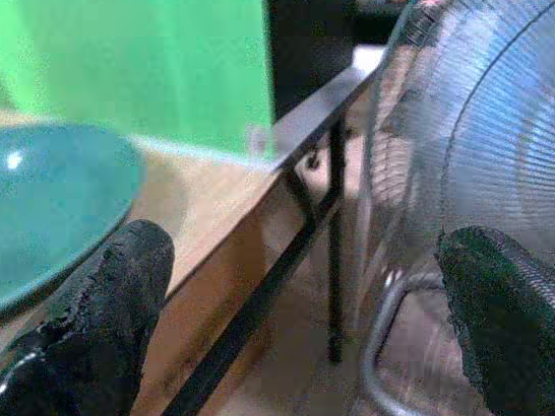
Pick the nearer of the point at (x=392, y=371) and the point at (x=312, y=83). The point at (x=312, y=83) sits closer.
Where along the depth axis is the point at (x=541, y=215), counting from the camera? It's roughly 28.6 cm from the lens.
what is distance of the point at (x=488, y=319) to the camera Estimated at 7.8 cm.
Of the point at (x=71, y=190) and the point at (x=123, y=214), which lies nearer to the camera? That's the point at (x=123, y=214).
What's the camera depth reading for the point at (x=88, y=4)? Somewhere near 31.6 cm.
